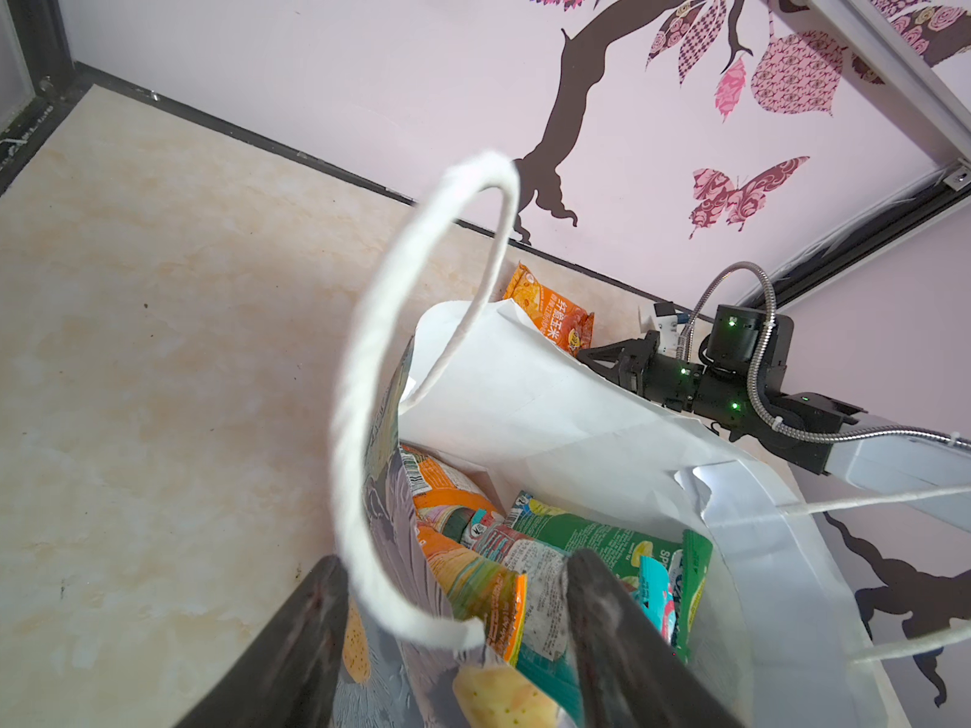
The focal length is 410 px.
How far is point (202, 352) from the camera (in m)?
0.364
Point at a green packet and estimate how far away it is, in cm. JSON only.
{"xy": [535, 519], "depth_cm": 29.6}
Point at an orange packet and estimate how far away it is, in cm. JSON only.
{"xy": [559, 320], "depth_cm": 59.0}
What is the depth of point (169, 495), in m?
0.303
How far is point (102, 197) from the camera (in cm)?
38.9
